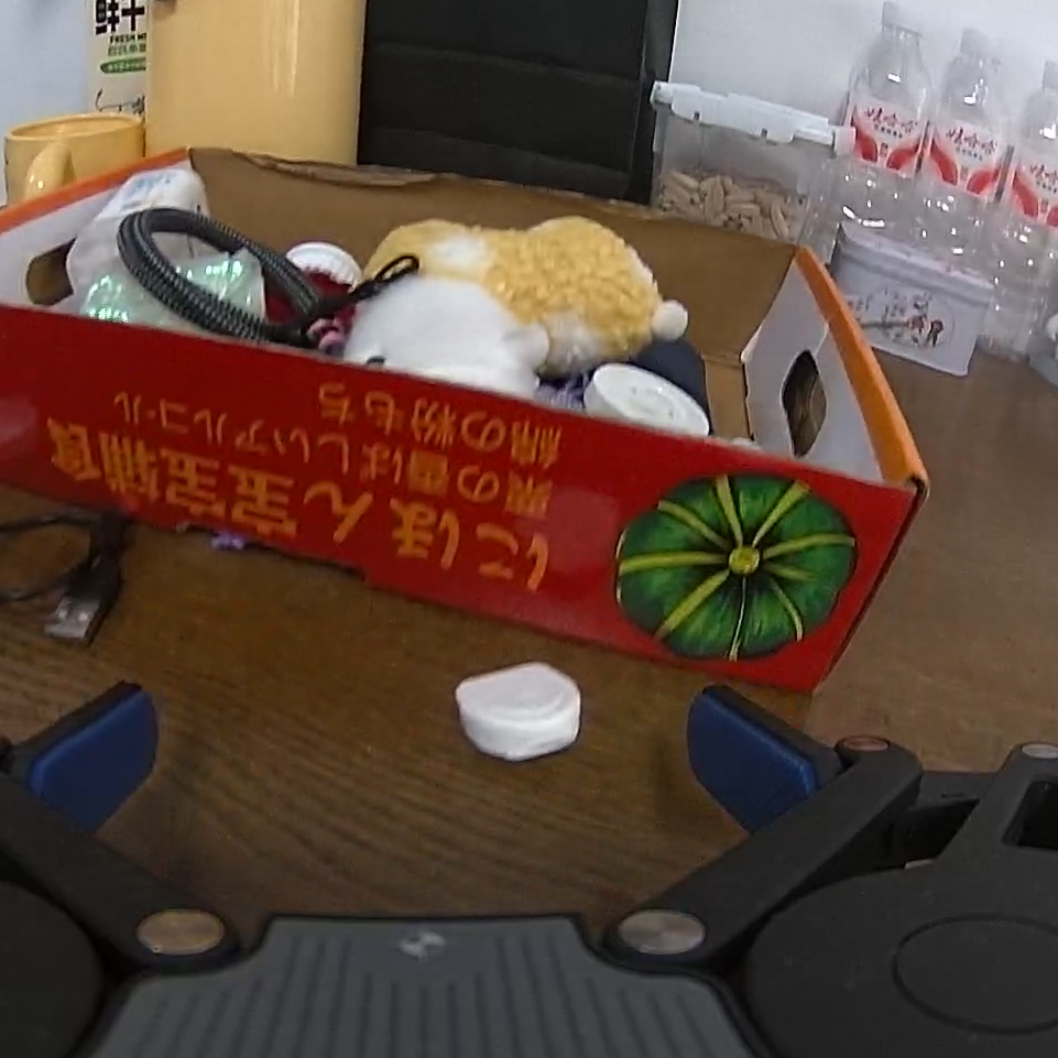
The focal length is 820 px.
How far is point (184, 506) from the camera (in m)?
0.233
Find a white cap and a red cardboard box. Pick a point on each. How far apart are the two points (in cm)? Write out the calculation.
White cap: pixel (519, 715), depth ≈ 17.9 cm
Red cardboard box: pixel (720, 551), depth ≈ 18.8 cm
Difference in the image plane ≈ 6.1 cm
Depth difference = 18.8 − 17.9 = 0.9 cm
Straight-line distance = √(difference in the image plane² + depth difference²) = √(6.1² + 0.9²) = 6.2 cm
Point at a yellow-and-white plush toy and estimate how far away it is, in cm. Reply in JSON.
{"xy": [567, 277], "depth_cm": 25.6}
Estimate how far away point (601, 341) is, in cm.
26.4
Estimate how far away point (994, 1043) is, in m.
0.036
